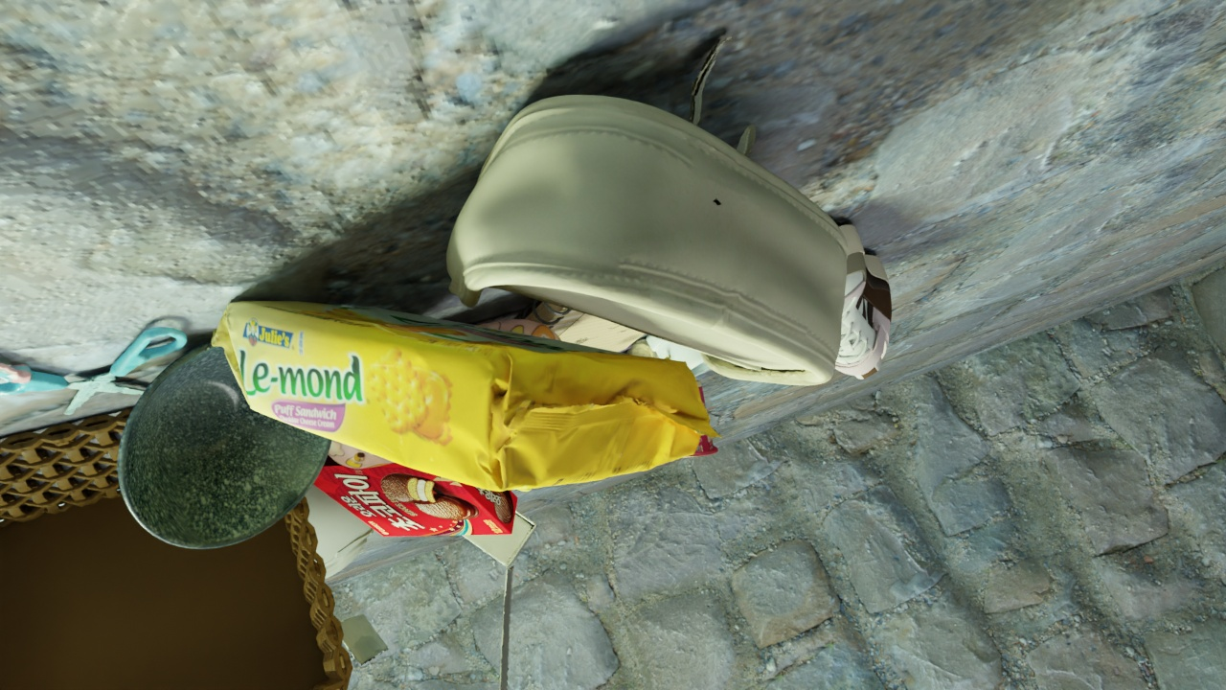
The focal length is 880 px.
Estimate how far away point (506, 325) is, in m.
0.59
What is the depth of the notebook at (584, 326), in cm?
70.7
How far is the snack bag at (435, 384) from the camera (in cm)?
47.5
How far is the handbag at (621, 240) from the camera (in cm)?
46.2
